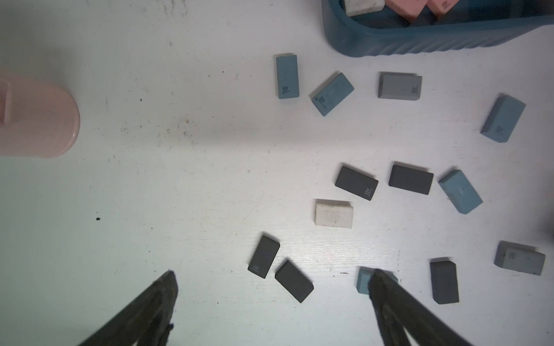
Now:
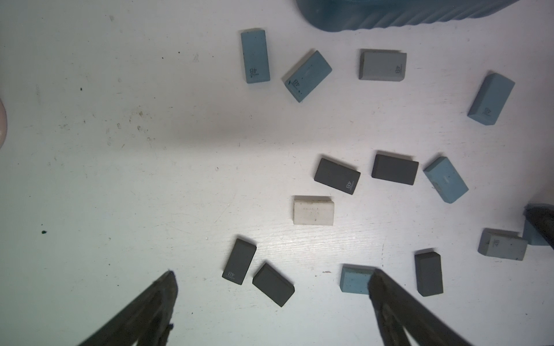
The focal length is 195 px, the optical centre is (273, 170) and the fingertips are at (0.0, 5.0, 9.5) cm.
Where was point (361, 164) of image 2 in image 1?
[379, 173]
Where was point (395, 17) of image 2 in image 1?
[411, 46]
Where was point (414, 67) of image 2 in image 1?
[429, 88]
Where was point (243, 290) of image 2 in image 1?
[265, 284]
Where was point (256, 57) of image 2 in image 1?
[288, 77]
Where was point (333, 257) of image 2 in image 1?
[351, 259]
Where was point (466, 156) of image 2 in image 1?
[479, 170]
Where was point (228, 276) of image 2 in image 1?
[253, 269]
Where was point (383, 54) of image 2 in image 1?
[400, 77]
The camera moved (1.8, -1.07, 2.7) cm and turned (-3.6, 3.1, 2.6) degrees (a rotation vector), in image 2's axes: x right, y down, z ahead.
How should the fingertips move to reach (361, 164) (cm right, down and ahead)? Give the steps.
Match in image 1: (379, 173)
Lens distortion: small
With the camera's turn undone = (379, 173) rotated by (3.6, -3.1, -2.6) degrees = (366, 156)
Disparity in y = 156 − 164 = -8 px, too small to triangulate
Estimated depth ≈ 21.9 cm
Right of the camera = (x − centre x) × depth / focal length = (361 − 273) × 21.9 / 195 = 9.9 cm
Down from the camera = (y − centre y) × depth / focal length = (164 − 170) × 21.9 / 195 = -0.7 cm
Offset = (right, down, depth) − fingertips = (9.9, -0.7, 21.9) − (0.0, 5.0, 9.5) = (9.9, -5.7, 12.4) cm
Is that point where the fingertips would close? no
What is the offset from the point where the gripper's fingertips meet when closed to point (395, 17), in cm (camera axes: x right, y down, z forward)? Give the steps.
Match in image 1: (411, 46)
Lens distortion: small
With the camera's turn undone = (411, 46) rotated by (3.6, -3.1, -2.6) degrees = (395, 27)
Disparity in y = 27 − 17 = 10 px
Pixels from centre = 27 − 170 = -143 px
Depth = (focal length × move down − pixels from centre × move ahead) / disparity = (195 × (-1.07) − (-143) × 2.7) / 10 = (-208.65 − (-386.1)) / 10 = 177.45 / 10 = 17.7 cm
Right of the camera ≈ 11.1 cm
Down from the camera ≈ -13.1 cm
Offset = (right, down, depth) − fingertips = (11.1, -13.1, 17.7) − (0.0, 5.0, 9.5) = (11.1, -18.1, 8.2) cm
Is that point where the fingertips would close? no
